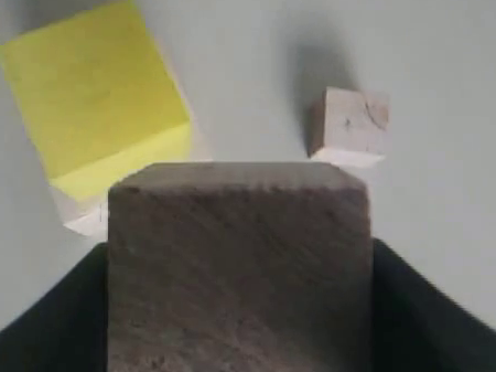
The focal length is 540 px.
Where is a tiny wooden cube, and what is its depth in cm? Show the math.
Position in the image: (349, 118)
Edges: (313, 125), (387, 130)
Apparent size = √((387 − 313)² + (130 − 125)²) = 74 px
Actual size ≈ 4.7 cm
Distance = focal length × actual size ÷ apparent size = 540 × 4.7 ÷ 74 = 34.3 cm
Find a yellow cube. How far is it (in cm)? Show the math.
Position in the image: (95, 91)
Edges: (26, 128), (167, 70)
Apparent size = √((167 − 26)² + (128 − 70)²) = 152 px
Actual size ≈ 6.0 cm
Distance = focal length × actual size ÷ apparent size = 540 × 6.0 ÷ 152 = 21.3 cm
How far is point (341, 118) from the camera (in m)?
0.336
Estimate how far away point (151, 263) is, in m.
0.093
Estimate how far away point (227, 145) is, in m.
0.364
